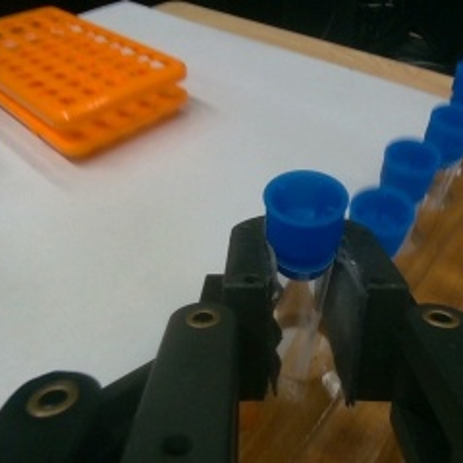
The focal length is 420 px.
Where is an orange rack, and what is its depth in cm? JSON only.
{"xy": [81, 81], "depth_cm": 34.1}
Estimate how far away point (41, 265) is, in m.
0.261
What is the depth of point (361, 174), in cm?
32.2
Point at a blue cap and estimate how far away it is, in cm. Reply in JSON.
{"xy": [305, 195], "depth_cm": 8.3}
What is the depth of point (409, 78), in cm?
48.4
